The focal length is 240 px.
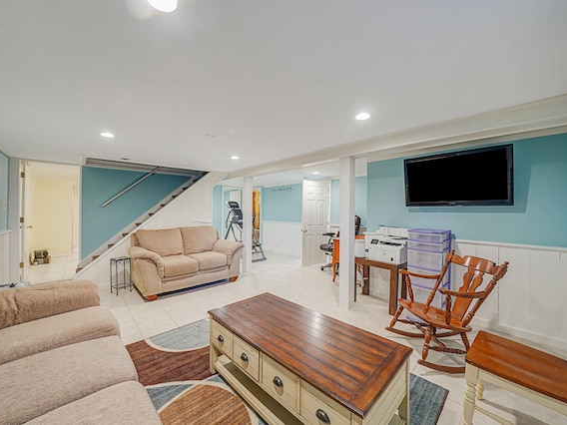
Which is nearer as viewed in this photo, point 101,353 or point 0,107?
point 101,353

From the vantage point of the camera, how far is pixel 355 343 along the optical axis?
156 centimetres

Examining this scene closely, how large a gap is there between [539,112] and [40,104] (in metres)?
3.90

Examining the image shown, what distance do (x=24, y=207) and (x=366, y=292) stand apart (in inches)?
234

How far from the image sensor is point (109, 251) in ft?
12.9

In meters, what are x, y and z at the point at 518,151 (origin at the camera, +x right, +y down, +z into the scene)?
(2.40, -0.63, 2.58)

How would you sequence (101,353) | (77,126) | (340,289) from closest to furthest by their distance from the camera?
(101,353), (77,126), (340,289)

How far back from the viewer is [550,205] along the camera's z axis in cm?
244

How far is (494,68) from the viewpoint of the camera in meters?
1.47

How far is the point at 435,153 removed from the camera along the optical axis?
3.11 meters

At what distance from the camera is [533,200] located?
252 cm

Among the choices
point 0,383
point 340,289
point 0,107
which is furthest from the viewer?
point 340,289

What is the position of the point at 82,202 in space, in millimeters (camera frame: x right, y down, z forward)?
(-3634, -188, 4236)

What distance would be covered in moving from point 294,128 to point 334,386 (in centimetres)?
213

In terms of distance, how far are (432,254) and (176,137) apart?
328cm

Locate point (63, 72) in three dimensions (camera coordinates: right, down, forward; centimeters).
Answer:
(-134, -85, 142)

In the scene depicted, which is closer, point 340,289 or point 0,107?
point 0,107

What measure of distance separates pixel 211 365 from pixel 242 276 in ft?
9.33

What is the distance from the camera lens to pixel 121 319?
282cm

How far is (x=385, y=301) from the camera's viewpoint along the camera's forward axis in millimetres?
3576

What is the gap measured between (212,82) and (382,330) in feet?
9.43

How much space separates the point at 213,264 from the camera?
13.4 ft

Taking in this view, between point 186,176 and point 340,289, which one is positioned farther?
point 186,176
